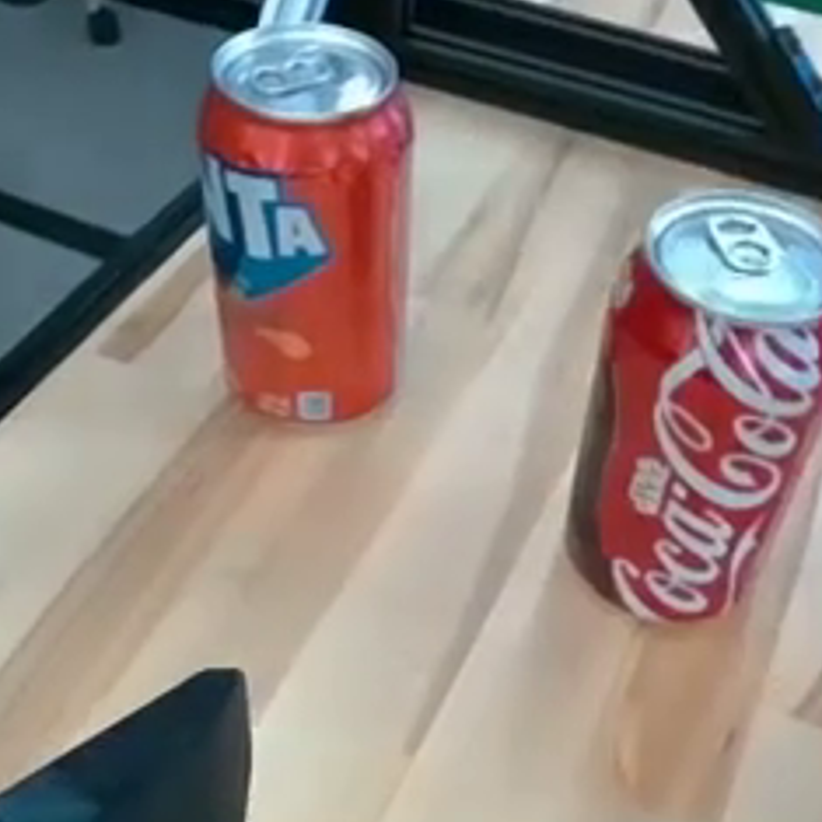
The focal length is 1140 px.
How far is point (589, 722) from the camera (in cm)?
33.9
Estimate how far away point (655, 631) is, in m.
0.362
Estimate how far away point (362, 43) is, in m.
0.346
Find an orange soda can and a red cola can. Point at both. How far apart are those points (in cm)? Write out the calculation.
Orange soda can: pixel (299, 229), depth ~ 33.9 cm
Red cola can: pixel (711, 407), depth ~ 28.8 cm
Gap in the image plane ~ 12.7 cm
Depth gap = 33.9 - 28.8 = 5.1 cm
Straight-line distance = sqrt(gap in the image plane**2 + depth gap**2) = sqrt(12.7**2 + 5.1**2) = 13.7 cm
